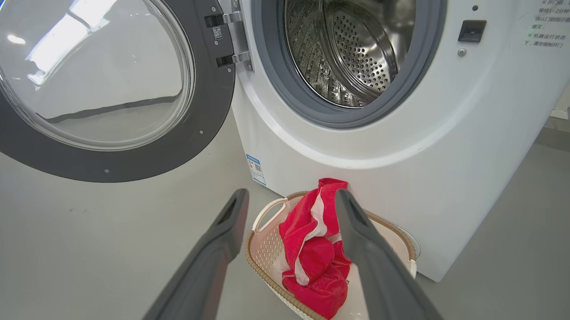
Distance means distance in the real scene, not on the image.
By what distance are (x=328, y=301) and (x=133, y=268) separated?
1.712 ft

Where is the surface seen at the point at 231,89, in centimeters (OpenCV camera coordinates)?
(-11.7, -15.8, 49.4)

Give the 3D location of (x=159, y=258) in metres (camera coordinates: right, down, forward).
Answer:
(-0.335, 0.271, 0.583)

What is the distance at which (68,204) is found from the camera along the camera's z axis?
0.839 meters

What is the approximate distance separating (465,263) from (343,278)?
30.4 cm

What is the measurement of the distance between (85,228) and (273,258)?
688 mm

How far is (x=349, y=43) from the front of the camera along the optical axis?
0.656 metres

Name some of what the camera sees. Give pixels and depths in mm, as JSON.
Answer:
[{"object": "clothes", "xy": [311, 262], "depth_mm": 399}, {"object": "basket", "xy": [258, 266], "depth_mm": 415}]

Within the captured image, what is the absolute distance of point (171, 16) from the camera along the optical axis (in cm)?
36.9

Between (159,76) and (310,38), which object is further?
(310,38)

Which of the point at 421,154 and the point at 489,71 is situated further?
the point at 421,154

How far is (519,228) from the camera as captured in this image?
515 millimetres

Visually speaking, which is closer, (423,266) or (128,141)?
(128,141)

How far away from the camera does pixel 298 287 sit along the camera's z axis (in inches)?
15.54

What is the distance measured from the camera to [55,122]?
343 mm

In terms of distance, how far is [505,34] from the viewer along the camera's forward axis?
20.5cm

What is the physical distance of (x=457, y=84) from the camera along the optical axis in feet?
0.855

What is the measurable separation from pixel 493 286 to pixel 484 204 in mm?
283
